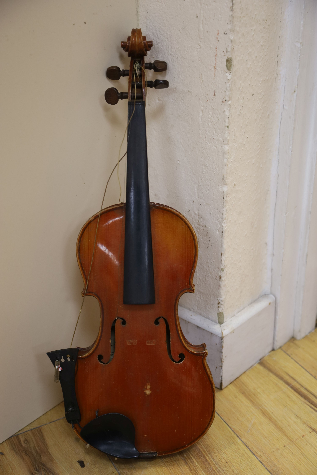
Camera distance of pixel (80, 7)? 75.8 centimetres
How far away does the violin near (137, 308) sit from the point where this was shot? 75.6 centimetres
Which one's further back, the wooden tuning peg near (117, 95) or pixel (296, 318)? pixel (296, 318)
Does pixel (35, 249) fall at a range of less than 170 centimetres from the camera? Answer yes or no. yes
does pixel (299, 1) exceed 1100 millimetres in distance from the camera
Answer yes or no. no
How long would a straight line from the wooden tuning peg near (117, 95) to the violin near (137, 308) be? 29.6 centimetres
